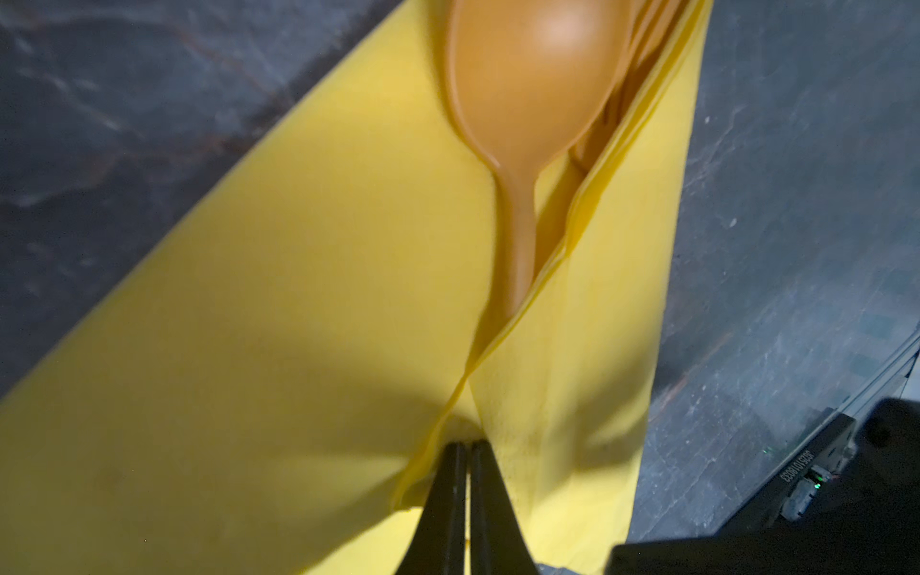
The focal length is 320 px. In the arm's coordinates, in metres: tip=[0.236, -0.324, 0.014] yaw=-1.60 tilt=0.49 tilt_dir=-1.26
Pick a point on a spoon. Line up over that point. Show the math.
Spoon: pixel (532, 90)
Going straight down, the gripper lands at: (458, 455)
Error right in the picture ≈ 0.014 m
Error up in the picture ≈ 0.091 m
Picture right, in the arm's axes = (cos(yaw), sin(yaw)) = (cos(-1.60), sin(-1.60)) = (-0.029, -1.000)
Picture up, in the arm's axes = (-sin(yaw), cos(yaw)) = (1.000, -0.029)
Move = error right · picture right + error up · picture up = 0.014 · (-0.029, -1.000) + 0.091 · (1.000, -0.029) = (0.091, -0.017) m
Target = tip + move = (0.236, -0.324) + (0.091, -0.017) = (0.327, -0.341) m
Length of the move = √(0.091² + (-0.017)²) = 0.093 m
Lined up already (within 0.02 m)? 0.093 ≥ 0.02, so no
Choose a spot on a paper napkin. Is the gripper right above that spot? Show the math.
Paper napkin: pixel (249, 324)
Going straight down, the gripper lands at: (458, 455)
Error right in the picture ≈ -0.044 m
Error up in the picture ≈ 0.050 m
Picture right, in the arm's axes = (cos(yaw), sin(yaw)) = (cos(-1.60), sin(-1.60)) = (-0.029, -1.000)
Picture up, in the arm's axes = (-sin(yaw), cos(yaw)) = (1.000, -0.029)
Move = error right · picture right + error up · picture up = -0.044 · (-0.029, -1.000) + 0.050 · (1.000, -0.029) = (0.051, 0.043) m
Target = tip + move = (0.236, -0.324) + (0.051, 0.043) = (0.287, -0.281) m
Length of the move = √(0.051² + 0.043²) = 0.067 m
Lined up (within 0.02 m)? 0.067 ≥ 0.02, so no
